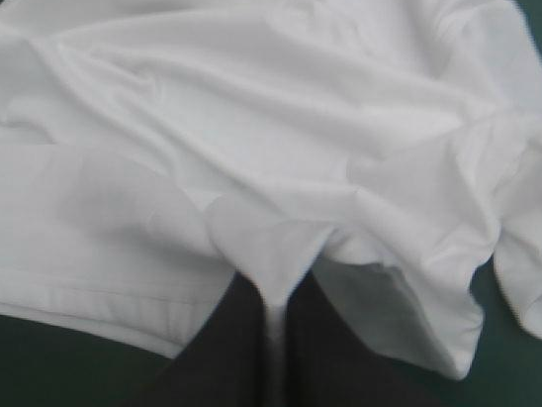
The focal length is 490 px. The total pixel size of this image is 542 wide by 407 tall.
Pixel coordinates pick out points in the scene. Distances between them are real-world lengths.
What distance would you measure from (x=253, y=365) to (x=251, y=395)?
13mm

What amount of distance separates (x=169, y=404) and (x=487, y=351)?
0.706 feet

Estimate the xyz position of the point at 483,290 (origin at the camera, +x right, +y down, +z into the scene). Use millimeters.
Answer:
(105, 43, 249)

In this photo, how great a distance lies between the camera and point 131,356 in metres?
0.24

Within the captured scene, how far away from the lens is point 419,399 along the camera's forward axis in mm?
69

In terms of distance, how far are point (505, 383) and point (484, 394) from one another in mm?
11

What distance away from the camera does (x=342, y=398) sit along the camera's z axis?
6.8cm

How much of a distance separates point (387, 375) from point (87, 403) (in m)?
0.21

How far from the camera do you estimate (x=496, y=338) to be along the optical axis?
24.3 centimetres

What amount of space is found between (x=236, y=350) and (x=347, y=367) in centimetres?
1.8

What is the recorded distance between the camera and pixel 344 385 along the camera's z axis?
72mm

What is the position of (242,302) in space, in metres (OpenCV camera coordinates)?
(-0.006, 0.019, 0.098)

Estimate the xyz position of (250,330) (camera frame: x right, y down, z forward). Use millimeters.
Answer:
(-4, 22, 88)

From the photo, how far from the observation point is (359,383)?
2.85 inches

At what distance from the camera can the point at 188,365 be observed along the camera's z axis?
0.08 metres

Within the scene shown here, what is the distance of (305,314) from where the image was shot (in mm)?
93

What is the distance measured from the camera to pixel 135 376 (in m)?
0.24

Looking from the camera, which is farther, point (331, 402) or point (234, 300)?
point (234, 300)
